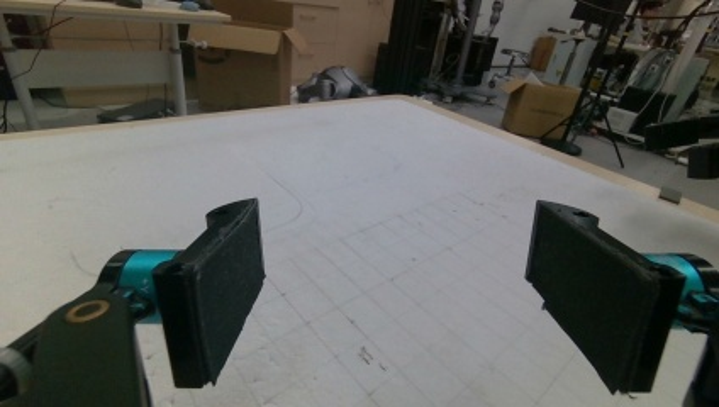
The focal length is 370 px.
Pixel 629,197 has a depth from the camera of 1.3 ft.
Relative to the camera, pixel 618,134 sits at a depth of 9.2 ft.
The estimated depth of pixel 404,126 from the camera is 1.6 ft.
